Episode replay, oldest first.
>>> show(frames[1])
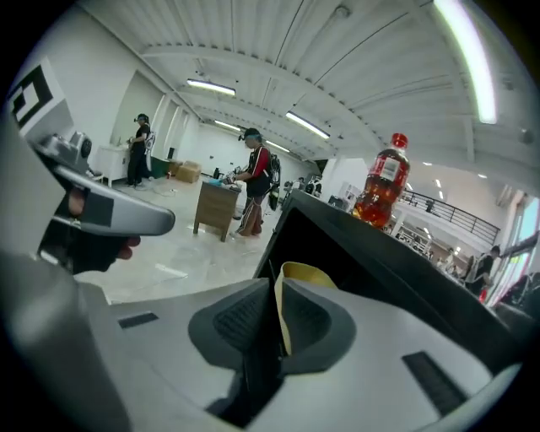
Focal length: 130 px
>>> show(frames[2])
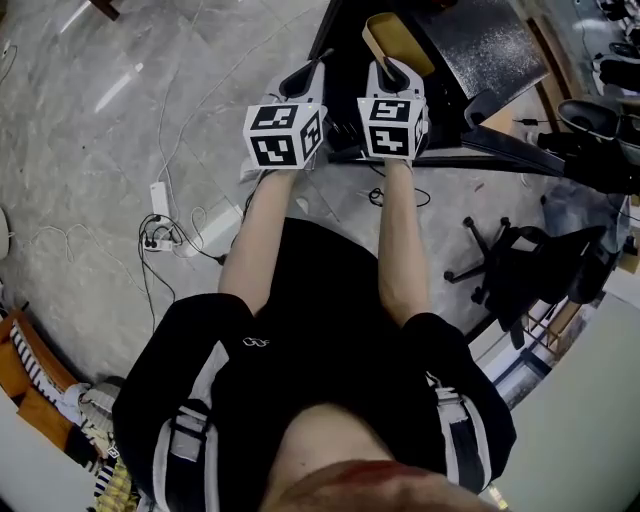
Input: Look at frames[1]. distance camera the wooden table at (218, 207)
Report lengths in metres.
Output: 1.50
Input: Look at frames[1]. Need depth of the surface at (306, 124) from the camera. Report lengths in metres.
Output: 2.48
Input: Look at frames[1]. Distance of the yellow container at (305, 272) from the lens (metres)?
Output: 0.25
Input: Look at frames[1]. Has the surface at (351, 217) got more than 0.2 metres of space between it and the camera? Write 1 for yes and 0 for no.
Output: 0
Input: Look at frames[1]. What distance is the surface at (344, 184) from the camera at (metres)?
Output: 3.61
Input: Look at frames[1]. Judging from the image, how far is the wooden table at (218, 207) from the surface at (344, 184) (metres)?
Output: 3.71
